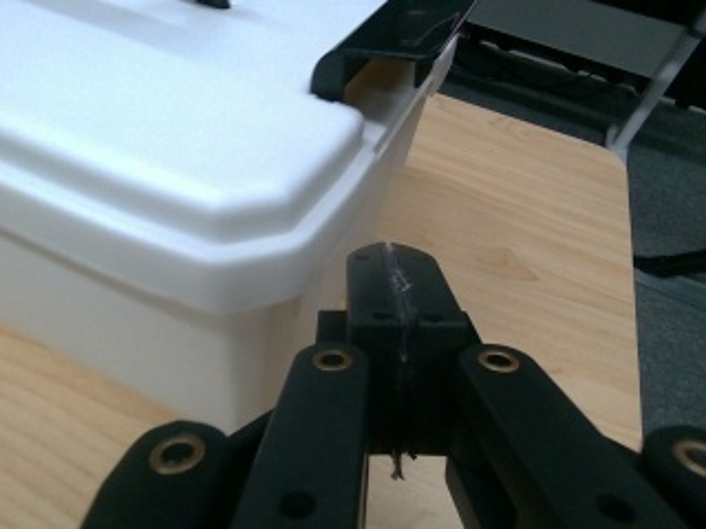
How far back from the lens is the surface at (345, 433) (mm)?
Approximately 59 millimetres
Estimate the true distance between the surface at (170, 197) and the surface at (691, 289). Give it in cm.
Approximately 142.0 centimetres
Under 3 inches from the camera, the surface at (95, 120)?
No
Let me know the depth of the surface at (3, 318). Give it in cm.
Approximately 21.0 centimetres
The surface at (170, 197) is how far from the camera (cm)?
Approximately 9.7 centimetres
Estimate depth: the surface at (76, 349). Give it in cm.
Approximately 19.7 centimetres
